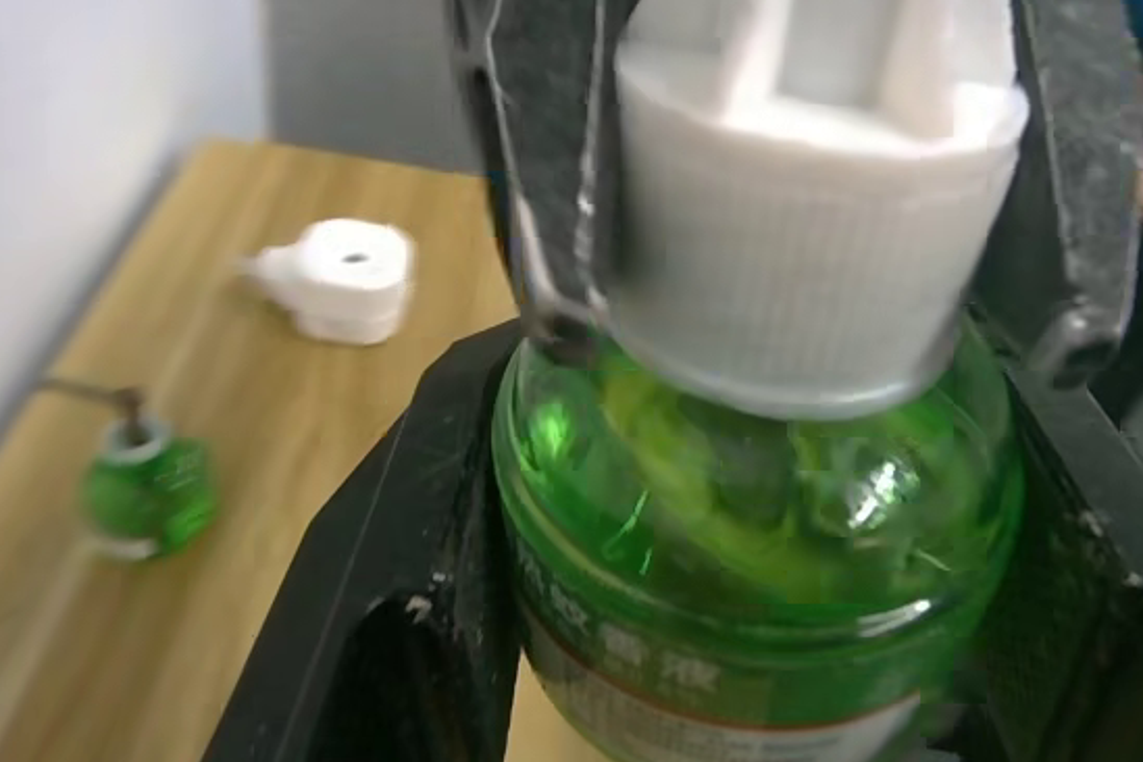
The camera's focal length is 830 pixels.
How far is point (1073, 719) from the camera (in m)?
0.060
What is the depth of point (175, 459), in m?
0.312
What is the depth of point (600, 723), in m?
0.065
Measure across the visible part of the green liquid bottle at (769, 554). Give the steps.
True span ≈ 3.8 cm
Opposite edges: (516, 565), (1011, 544)
Span in the image = √((1011 − 516)² + (565 − 544)²) = 495 px
